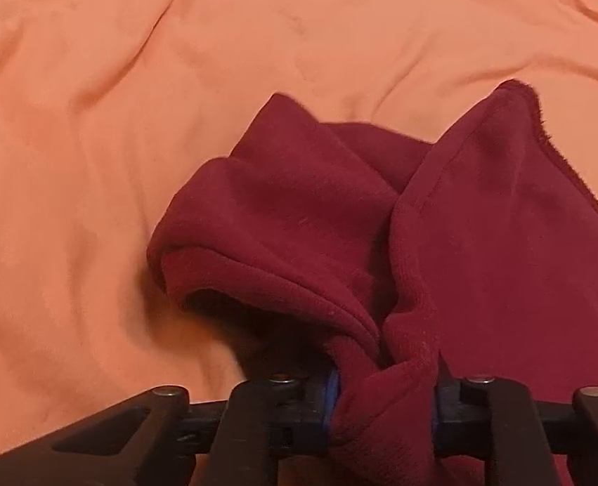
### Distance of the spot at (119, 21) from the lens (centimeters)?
27.8

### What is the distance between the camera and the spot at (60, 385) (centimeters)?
11.6

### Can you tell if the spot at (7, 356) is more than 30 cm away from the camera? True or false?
False

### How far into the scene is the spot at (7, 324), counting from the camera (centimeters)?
11.5

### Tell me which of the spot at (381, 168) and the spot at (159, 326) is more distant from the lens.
spot at (381, 168)

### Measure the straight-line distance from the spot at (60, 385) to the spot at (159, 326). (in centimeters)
5.7

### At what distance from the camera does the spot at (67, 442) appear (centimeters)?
8.1

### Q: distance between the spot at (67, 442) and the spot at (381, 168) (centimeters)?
19.5

